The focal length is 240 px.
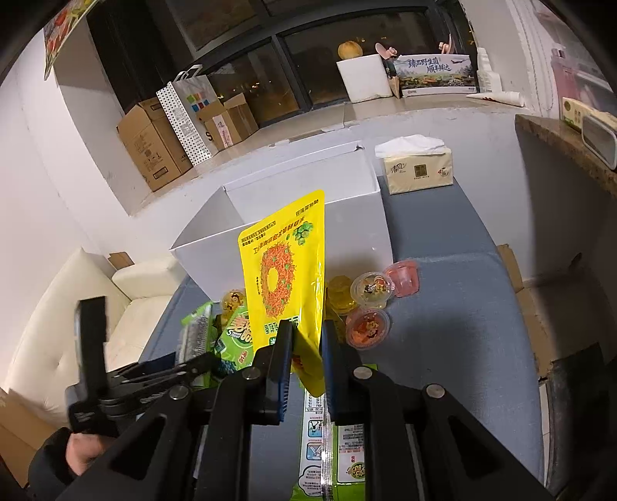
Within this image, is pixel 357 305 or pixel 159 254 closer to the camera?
pixel 357 305

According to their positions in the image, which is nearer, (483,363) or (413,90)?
(483,363)

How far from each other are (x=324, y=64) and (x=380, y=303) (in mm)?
1040

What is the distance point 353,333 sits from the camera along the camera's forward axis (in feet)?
0.72

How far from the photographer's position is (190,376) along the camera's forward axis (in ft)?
0.61

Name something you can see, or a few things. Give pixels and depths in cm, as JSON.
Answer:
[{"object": "open white box", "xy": [352, 221], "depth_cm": 23.0}, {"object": "blue-grey table", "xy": [463, 308], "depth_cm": 21.3}, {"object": "yellow snack pouch", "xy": [287, 269], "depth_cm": 13.3}, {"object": "tissue pack", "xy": [418, 169], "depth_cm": 36.2}]

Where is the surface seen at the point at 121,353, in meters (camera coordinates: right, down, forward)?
(-0.800, 0.382, 0.757)

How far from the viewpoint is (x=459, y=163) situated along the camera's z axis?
1.503 ft

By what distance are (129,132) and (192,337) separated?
99.6cm

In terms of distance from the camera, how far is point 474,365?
168mm

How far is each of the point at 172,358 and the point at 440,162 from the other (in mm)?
518

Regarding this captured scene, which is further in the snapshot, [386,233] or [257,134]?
[257,134]

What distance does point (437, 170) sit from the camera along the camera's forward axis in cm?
35.5

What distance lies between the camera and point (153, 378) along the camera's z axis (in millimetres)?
158

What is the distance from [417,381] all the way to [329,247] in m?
0.17

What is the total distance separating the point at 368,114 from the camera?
1.587 feet

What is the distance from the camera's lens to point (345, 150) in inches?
14.21

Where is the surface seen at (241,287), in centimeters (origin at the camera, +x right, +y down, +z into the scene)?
(-8.7, 3.0, 32.5)
